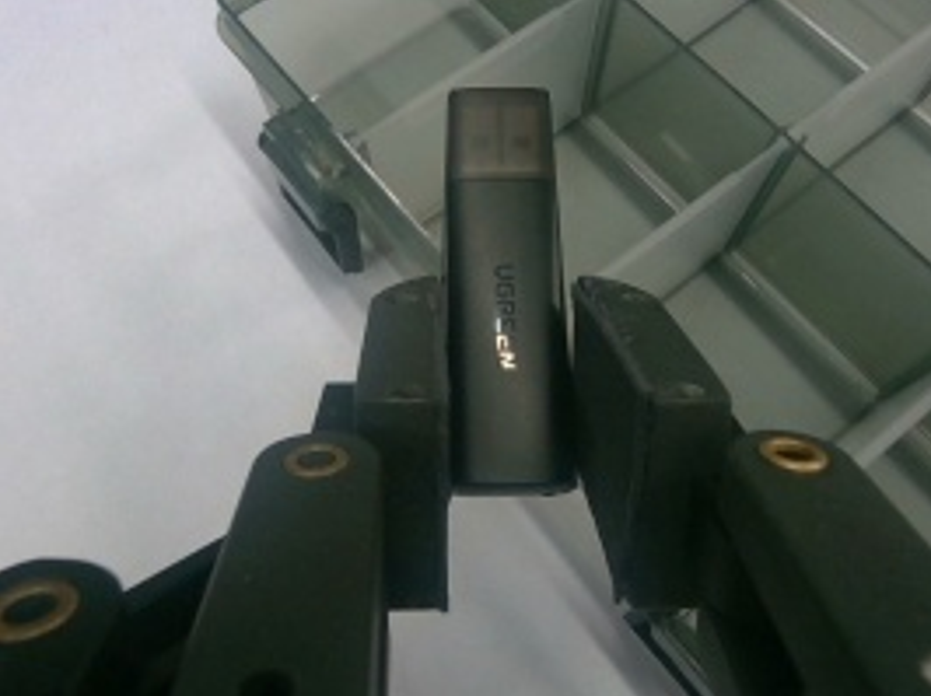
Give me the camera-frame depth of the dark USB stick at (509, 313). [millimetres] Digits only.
103
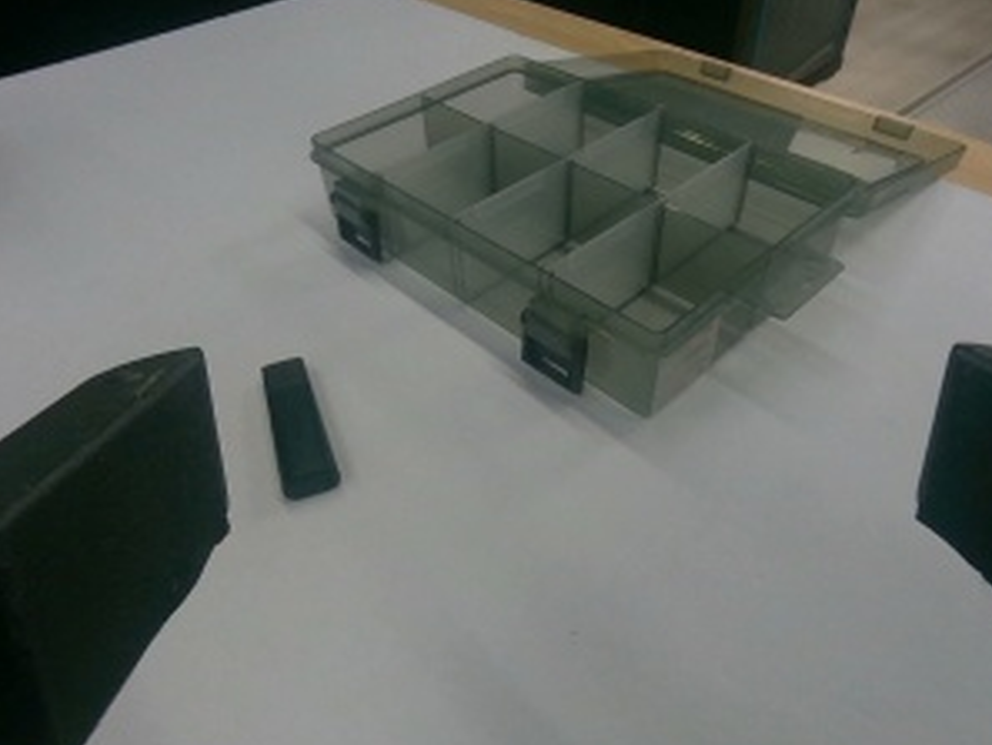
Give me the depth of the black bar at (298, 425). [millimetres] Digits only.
244
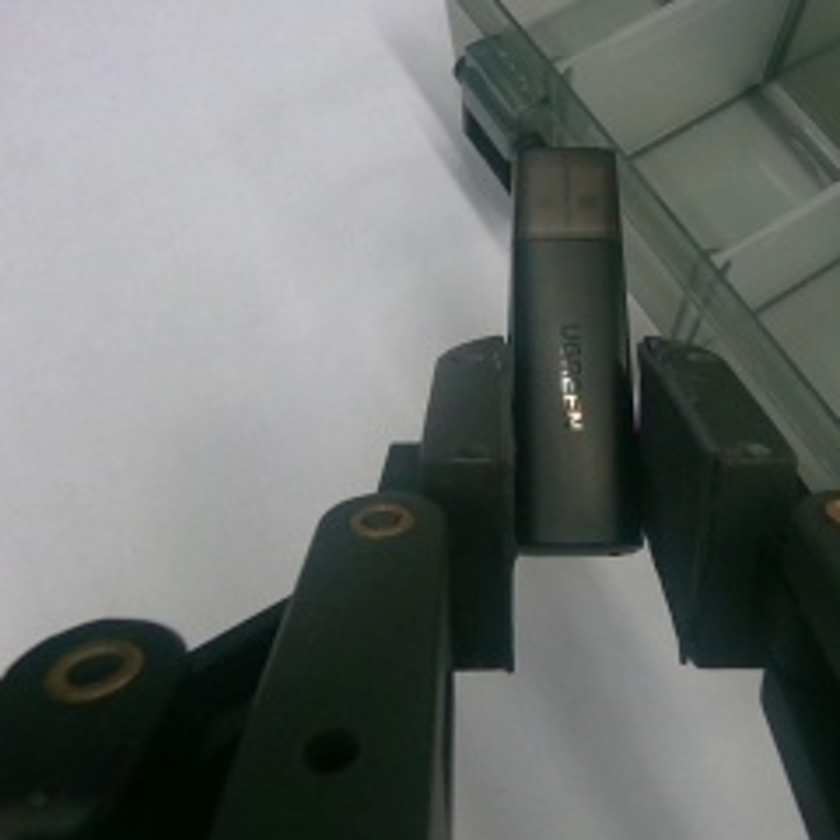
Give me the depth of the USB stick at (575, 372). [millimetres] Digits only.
100
